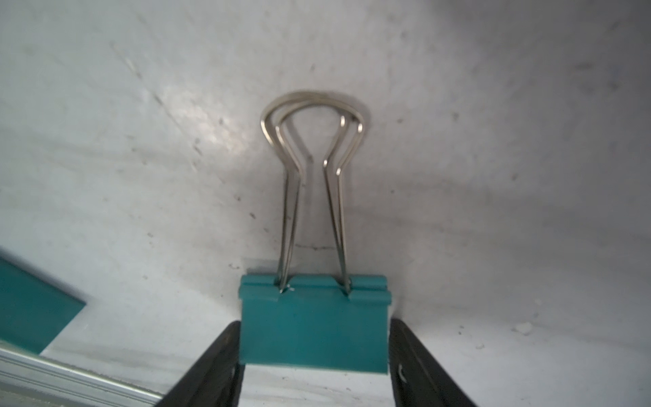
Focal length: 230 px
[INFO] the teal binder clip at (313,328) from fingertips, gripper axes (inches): left: 0.1, then up: 0.7, then back: 0.4
